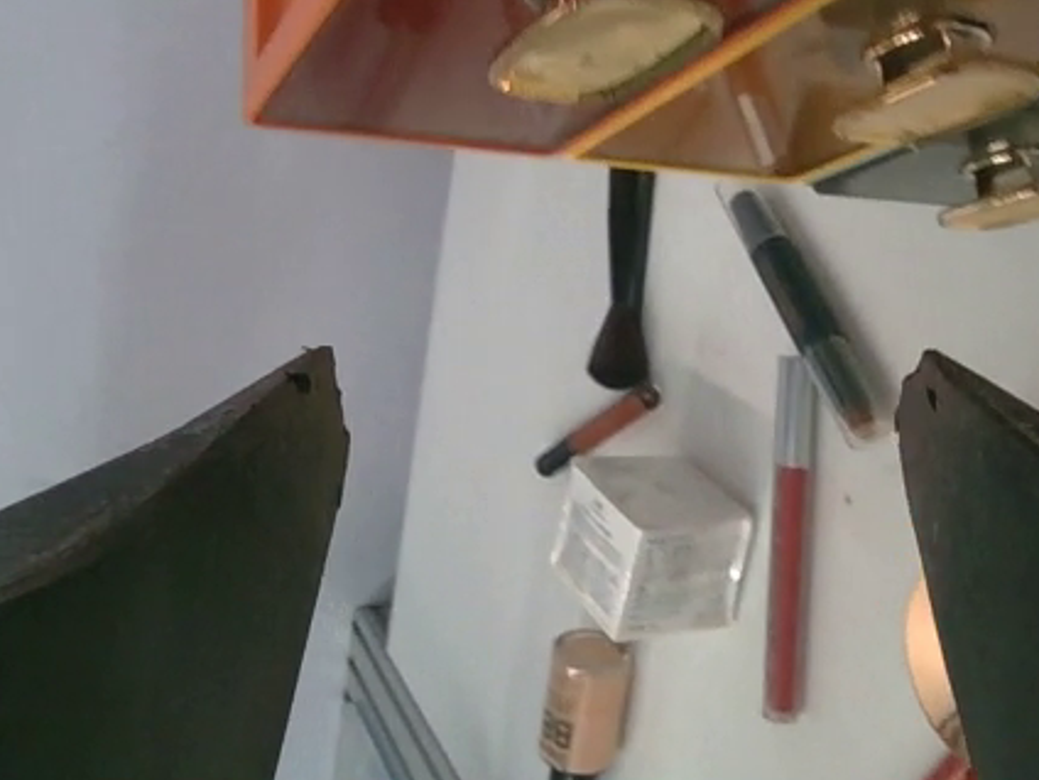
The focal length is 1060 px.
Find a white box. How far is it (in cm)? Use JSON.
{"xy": [650, 548], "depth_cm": 38.5}
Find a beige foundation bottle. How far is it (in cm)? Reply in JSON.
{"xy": [591, 663], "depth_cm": 46.4}
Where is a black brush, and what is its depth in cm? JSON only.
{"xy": [621, 369], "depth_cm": 48.0}
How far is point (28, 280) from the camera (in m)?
0.639
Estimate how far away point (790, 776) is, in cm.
38.6
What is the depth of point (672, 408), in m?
0.464
